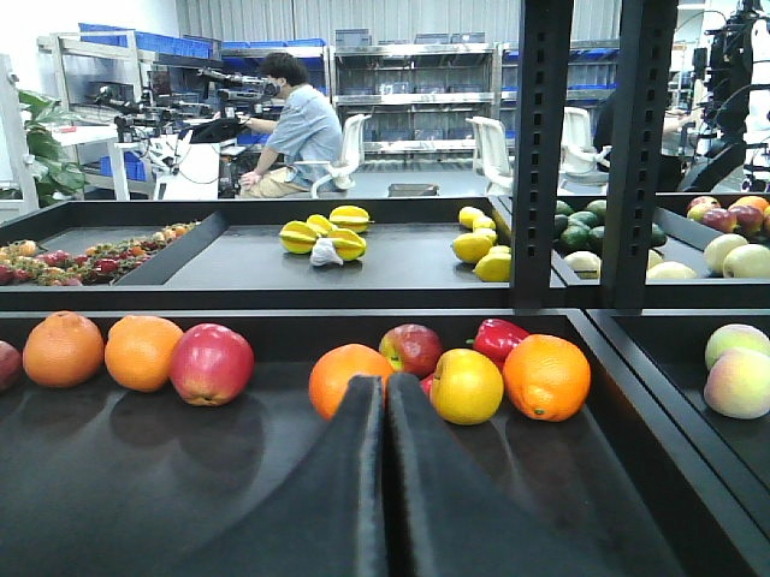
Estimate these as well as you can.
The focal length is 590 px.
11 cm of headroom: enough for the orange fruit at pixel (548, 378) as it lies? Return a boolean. true
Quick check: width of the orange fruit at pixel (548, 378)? 9.1 cm
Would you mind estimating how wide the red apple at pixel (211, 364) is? 9.2 cm
